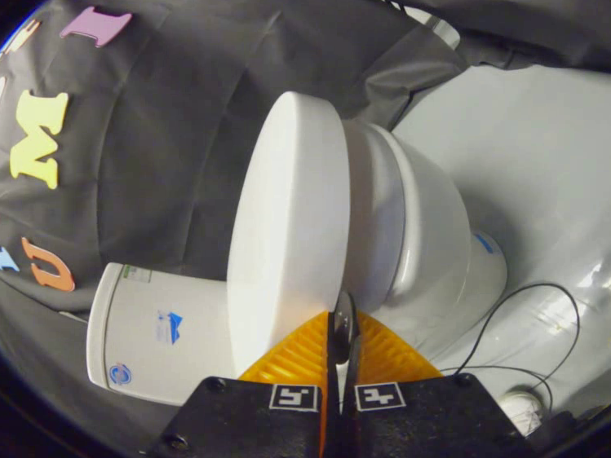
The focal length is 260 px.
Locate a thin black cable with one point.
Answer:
[551, 284]

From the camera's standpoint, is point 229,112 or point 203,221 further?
point 203,221

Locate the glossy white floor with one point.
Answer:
(580,180)

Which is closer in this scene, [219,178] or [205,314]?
[205,314]

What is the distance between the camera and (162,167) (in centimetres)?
82.2

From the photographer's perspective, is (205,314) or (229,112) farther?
(229,112)

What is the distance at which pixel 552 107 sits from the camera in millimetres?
270

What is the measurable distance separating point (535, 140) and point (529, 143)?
0.015 metres

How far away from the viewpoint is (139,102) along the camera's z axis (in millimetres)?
637

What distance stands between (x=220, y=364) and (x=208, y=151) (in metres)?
0.771

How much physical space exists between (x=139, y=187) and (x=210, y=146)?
0.325 m

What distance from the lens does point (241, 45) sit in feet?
2.029

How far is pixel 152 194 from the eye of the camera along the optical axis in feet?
2.843

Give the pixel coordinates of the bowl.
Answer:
(437, 237)

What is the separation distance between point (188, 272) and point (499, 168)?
126.7 centimetres

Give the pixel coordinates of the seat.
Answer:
[374, 213]

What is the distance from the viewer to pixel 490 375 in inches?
10.32

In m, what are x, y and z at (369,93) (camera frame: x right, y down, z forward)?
(0.218, -0.560, 0.806)

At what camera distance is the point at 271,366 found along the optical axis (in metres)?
0.096

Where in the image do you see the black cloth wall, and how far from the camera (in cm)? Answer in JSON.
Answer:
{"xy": [180, 131], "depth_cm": 76.9}

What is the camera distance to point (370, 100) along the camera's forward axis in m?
0.827

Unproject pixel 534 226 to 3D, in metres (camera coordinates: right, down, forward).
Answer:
(0.367, 0.006, 0.305)
